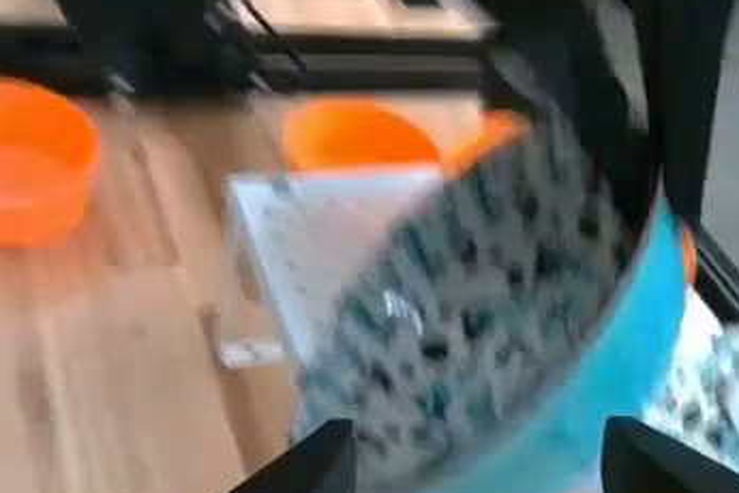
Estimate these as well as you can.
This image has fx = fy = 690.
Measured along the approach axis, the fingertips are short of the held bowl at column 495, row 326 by 3.8 inches.
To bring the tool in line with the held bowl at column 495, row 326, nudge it right.
